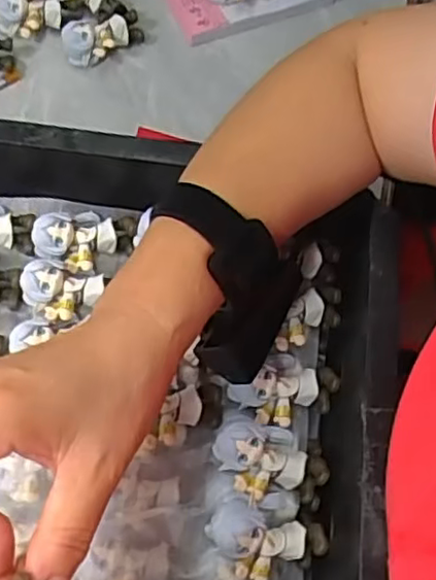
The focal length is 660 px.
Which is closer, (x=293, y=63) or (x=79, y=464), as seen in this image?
(x=79, y=464)

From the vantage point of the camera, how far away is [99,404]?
0.814 ft

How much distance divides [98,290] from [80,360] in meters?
0.15

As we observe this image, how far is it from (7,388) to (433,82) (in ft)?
0.75

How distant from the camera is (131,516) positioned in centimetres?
35.3

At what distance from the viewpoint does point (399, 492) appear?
0.863ft

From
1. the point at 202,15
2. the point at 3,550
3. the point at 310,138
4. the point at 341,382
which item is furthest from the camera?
the point at 202,15

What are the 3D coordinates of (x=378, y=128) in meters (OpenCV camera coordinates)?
(0.079, -0.079, 0.328)

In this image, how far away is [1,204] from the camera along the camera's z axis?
42.7 cm

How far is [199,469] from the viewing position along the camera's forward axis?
37.1cm

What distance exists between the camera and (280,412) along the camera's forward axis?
0.37 m

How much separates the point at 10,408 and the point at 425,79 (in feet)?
0.75

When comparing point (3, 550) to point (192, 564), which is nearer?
point (3, 550)

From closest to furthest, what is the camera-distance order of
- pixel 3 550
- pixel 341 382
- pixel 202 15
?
pixel 3 550, pixel 341 382, pixel 202 15

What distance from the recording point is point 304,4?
1.683 ft

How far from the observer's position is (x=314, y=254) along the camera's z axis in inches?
16.13

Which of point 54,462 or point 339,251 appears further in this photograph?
point 339,251

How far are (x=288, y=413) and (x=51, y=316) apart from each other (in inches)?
5.89

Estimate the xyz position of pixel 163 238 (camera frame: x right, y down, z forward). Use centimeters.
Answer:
(-2.5, -2.3, 30.3)

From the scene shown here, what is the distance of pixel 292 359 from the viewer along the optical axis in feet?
1.29

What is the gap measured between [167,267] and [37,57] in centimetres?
29.8

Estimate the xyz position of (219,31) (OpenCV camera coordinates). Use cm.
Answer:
(0.1, -19.5, 50.7)

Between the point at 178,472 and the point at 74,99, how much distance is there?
0.29 metres
